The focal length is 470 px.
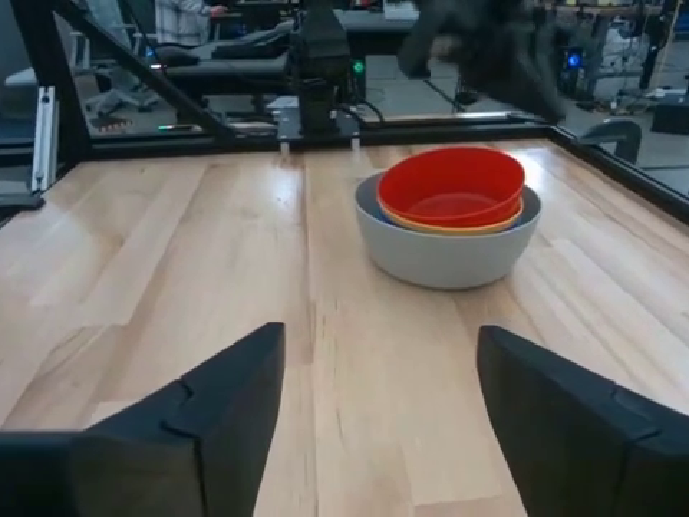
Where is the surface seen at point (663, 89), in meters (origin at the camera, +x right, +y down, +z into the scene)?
(2.554, -1.348, 3.669)

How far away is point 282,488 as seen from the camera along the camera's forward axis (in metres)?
0.24

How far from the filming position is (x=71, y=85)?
0.65 meters

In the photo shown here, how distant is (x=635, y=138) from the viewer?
2.194 ft

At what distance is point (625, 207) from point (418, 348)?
1.172 ft

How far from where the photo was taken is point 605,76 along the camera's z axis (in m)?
3.66

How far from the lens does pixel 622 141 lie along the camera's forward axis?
66.6 centimetres

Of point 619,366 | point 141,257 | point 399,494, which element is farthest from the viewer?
point 141,257

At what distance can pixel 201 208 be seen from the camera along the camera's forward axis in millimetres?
542

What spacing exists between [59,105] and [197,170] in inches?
8.53

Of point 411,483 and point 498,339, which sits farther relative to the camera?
point 411,483

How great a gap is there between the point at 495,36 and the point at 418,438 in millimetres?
298

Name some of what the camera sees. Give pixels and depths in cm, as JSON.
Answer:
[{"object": "grey bowl", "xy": [444, 252], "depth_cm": 35.8}, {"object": "red bowl", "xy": [450, 183], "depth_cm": 44.3}]

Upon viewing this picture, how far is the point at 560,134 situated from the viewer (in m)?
0.72

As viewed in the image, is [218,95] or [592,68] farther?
[592,68]

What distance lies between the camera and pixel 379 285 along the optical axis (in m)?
0.40

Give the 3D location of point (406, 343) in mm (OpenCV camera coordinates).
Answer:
(46, 62, 339)

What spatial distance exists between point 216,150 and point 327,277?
0.40 m
